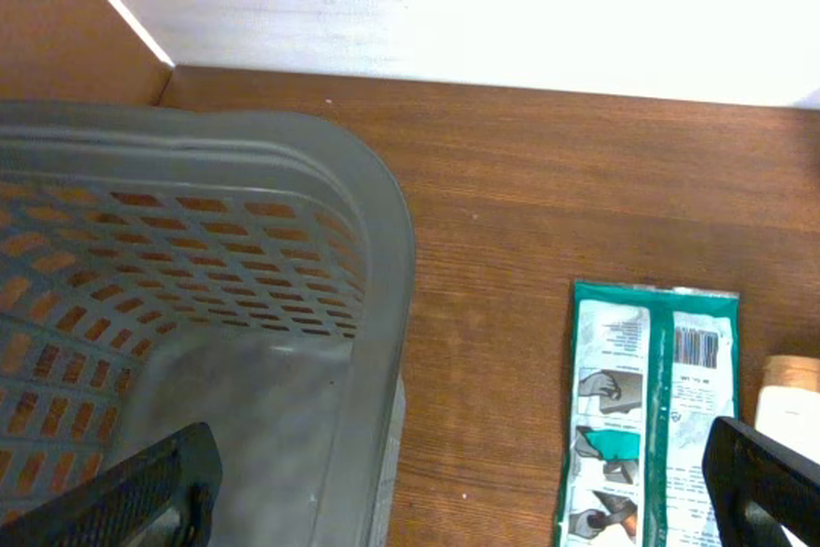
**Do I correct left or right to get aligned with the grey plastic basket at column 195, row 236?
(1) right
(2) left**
2

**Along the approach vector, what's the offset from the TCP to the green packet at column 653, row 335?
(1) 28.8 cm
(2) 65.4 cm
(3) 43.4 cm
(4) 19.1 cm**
1

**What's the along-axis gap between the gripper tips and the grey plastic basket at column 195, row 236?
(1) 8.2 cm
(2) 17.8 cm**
2

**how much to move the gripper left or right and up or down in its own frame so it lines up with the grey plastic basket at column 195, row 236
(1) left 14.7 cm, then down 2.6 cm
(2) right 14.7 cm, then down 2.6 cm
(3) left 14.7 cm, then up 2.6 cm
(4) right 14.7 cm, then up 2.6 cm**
1

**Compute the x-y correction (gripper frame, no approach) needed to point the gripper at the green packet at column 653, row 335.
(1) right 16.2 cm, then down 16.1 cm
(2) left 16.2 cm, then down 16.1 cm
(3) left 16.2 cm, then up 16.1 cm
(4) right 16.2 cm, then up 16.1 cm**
1

